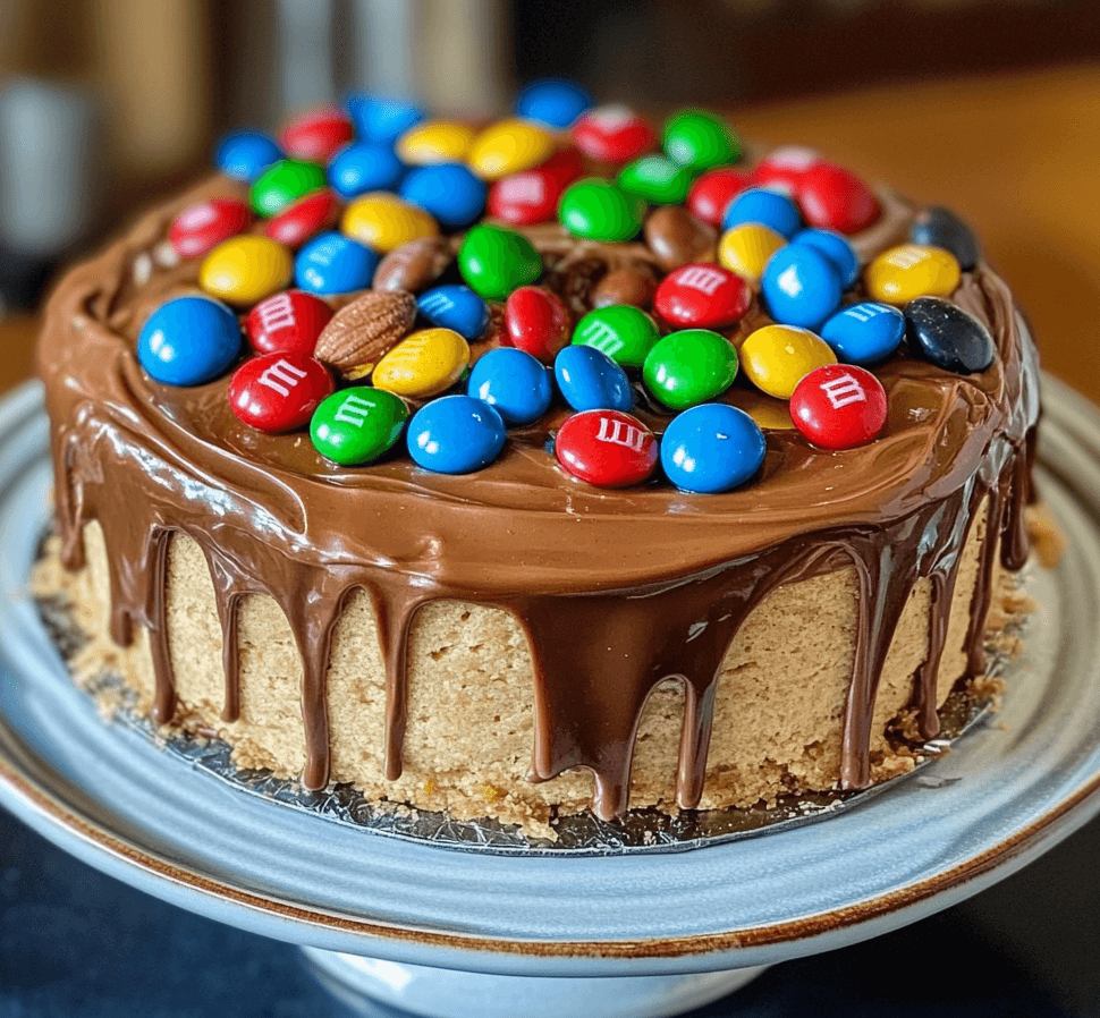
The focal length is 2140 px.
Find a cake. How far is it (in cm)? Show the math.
Location: (526, 490)
Edge pixels: (57, 442), (1030, 483)
Size in the image = sqrt((1030 - 57)**2 + (483 - 442)**2) = 974 px
Real size ~ 13.6 cm
Distance from the camera = focal length * real size / size in the image = 2140 * 13.6 / 974 = 29.9 cm
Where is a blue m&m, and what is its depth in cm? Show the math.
Location: (189, 341)
Edge pixels: (137, 357), (239, 325)
Size in the image = sqrt((239 - 137)**2 + (357 - 325)**2) = 107 px
Real size ~ 1.5 cm
Distance from the camera = focal length * real size / size in the image = 2140 * 1.5 / 107 = 30.0 cm
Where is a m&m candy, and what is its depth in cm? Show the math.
Location: (279, 391)
Edge pixels: (229, 403), (331, 379)
Size in the image = sqrt((331 - 229)**2 + (403 - 379)**2) = 105 px
Real size ~ 1.4 cm
Distance from the camera = focal length * real size / size in the image = 2140 * 1.4 / 105 = 28.5 cm
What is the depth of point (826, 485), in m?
0.284
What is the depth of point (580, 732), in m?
0.288
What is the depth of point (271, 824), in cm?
29.0
